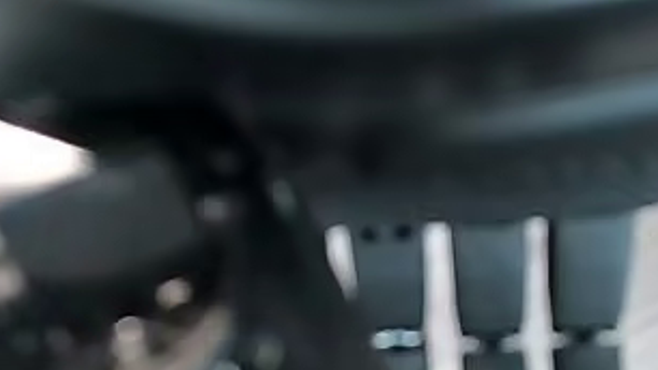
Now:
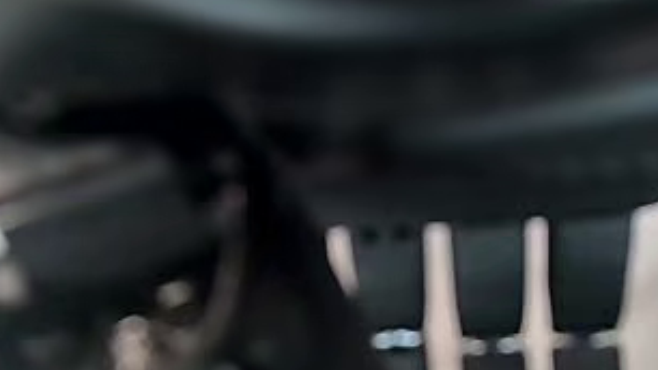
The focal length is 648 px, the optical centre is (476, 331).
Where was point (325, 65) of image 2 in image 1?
on the gripper
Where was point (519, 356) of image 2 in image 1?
moved
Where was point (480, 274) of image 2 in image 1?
moved
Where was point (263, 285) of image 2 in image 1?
on the gripper
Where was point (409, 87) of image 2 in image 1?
on the gripper
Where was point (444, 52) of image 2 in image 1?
on the gripper
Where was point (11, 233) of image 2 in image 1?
on the gripper
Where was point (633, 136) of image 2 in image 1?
on the gripper
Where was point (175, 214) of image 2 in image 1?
on the gripper
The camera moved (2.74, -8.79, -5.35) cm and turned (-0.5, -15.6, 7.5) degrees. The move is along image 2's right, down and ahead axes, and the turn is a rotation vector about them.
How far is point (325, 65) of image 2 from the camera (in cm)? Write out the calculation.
Match in image 1: it moves with the camera, so can't triangulate
Depth by eye ≈ 6.0 cm
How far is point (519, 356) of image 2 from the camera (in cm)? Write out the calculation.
Match in image 1: it moved, so can't triangulate
Depth by eye ≈ 13.4 cm
